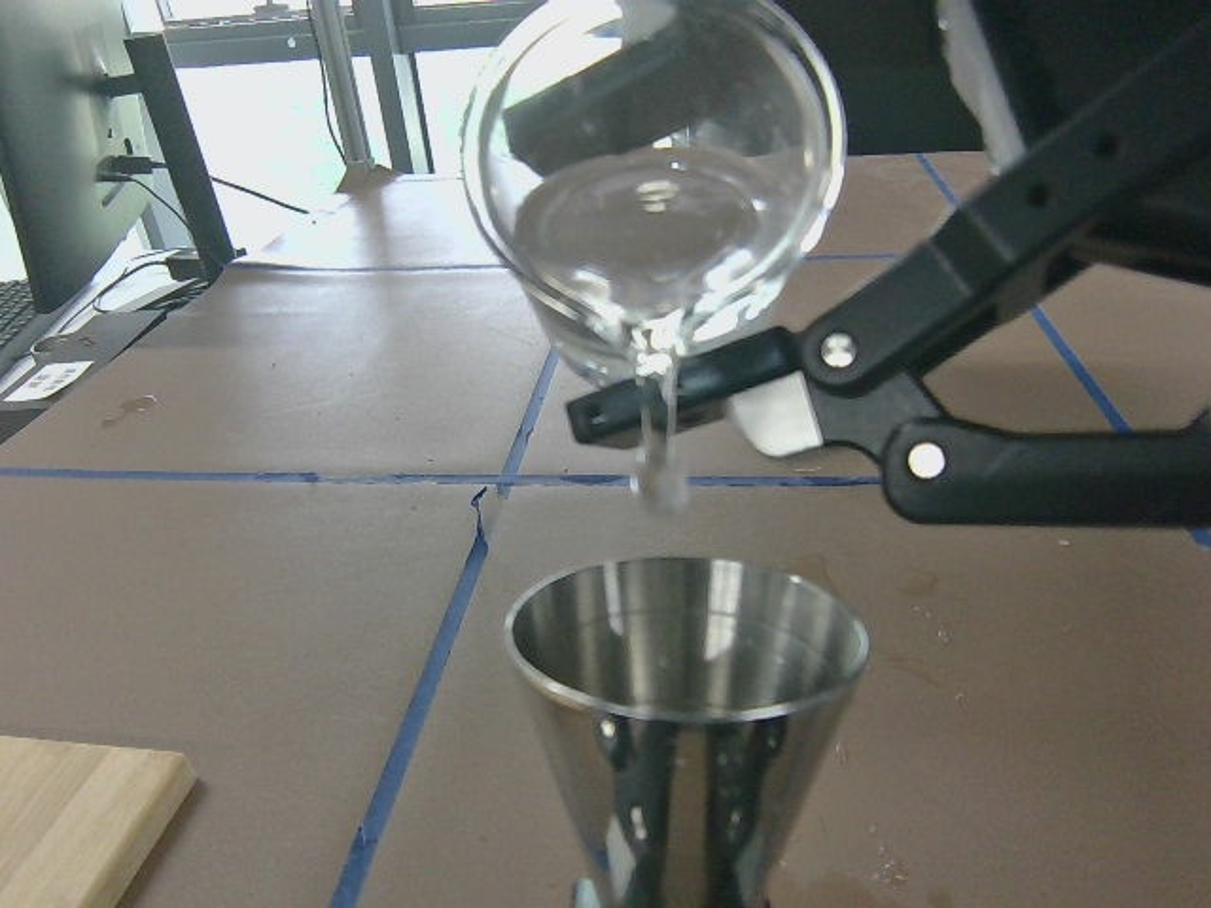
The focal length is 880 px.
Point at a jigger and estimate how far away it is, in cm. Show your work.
Pixel: (640, 733)
Edges: (540, 733), (831, 733)
Span in the image = 831 - 540 = 291 px
Real span ≈ 5.6 cm
Distance from the camera = focal length · real span / span in the image = 880 · 5.6 / 291 = 16.9 cm
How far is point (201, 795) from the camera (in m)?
0.379
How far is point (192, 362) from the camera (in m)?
0.771
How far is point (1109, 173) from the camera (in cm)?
10.5
